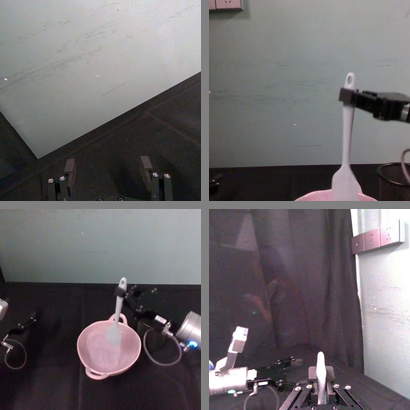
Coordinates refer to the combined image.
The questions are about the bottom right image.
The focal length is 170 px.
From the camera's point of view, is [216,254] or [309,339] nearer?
[216,254]

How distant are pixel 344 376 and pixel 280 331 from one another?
442 millimetres

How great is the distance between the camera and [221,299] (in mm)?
773

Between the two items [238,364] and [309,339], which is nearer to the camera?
[238,364]

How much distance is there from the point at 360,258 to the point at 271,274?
19.02 inches

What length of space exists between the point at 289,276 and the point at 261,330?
12.65 inches

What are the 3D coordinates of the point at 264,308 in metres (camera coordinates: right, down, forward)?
(-0.233, -0.003, 0.855)

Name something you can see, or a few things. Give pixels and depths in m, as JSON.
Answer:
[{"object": "dark curtain", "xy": [280, 284], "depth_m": 0.860}]

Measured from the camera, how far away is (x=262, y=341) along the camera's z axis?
2.906 ft

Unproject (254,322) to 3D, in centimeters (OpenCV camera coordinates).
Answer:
(-28.2, 6.6, 85.0)

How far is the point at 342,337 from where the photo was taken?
974mm

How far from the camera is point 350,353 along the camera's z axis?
974 millimetres

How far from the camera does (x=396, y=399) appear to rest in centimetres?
45.7

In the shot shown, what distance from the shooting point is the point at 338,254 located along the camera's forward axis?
896 millimetres

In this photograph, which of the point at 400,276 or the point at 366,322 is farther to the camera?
the point at 366,322

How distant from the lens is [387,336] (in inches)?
32.68

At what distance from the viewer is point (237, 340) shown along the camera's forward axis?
34.2 cm

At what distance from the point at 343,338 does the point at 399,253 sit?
52.9 centimetres
